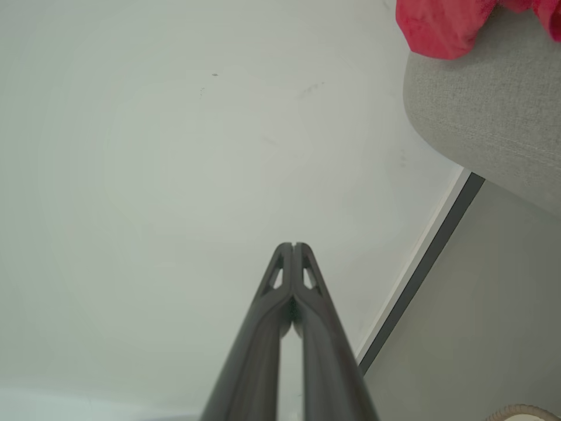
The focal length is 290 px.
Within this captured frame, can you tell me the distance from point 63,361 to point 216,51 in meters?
0.903

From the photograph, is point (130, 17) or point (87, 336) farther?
point (87, 336)

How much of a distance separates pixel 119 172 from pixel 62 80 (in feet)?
0.559

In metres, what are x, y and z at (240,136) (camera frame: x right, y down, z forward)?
(-0.075, -0.140, 0.557)

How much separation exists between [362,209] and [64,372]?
95.4cm

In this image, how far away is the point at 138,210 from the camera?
609 millimetres

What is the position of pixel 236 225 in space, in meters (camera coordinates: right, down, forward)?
(-0.097, 0.032, 0.636)

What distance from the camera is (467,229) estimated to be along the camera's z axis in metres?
0.632

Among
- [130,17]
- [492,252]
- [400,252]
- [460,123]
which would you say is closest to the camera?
[460,123]

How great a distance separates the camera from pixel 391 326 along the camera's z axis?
2.626ft

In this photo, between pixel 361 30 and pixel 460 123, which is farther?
pixel 361 30

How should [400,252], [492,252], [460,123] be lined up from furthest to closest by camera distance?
[400,252]
[492,252]
[460,123]

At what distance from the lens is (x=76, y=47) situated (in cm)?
48.2

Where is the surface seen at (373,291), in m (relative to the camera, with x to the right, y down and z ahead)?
(0.251, 0.217, 0.743)

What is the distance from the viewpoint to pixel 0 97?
0.503m

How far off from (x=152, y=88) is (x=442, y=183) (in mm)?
608

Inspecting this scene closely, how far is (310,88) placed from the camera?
20.76 inches

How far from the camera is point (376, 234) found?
66.7 cm

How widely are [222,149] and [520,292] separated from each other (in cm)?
61.2

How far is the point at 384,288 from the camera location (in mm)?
741

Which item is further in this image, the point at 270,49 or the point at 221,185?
the point at 221,185

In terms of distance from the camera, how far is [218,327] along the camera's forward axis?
761mm

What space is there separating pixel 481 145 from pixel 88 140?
0.614 metres
